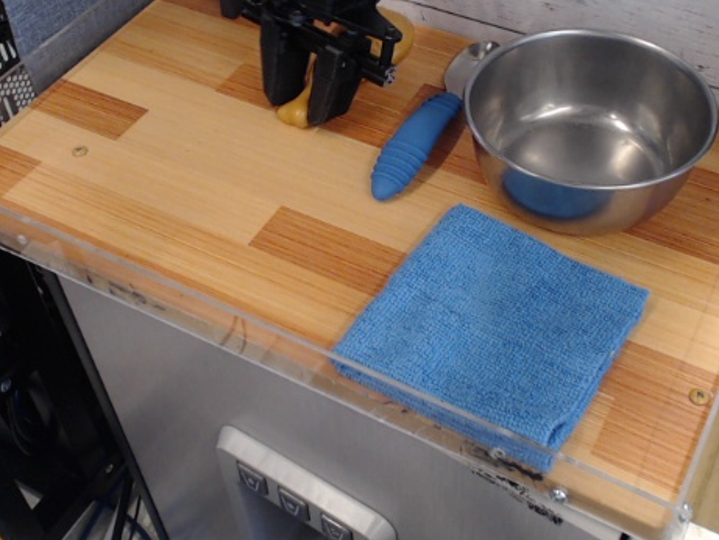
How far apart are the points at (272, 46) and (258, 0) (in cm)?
3.1
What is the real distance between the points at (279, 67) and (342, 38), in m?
0.048
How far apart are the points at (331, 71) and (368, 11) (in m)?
0.037
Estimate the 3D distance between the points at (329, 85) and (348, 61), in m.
0.016
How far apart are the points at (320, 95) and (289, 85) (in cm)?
3.9
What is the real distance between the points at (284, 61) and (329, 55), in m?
0.043
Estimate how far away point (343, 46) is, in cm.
48.7
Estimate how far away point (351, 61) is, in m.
0.492
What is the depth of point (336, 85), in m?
0.493
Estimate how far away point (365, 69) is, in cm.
48.8
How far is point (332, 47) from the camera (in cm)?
48.5
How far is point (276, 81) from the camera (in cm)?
52.3
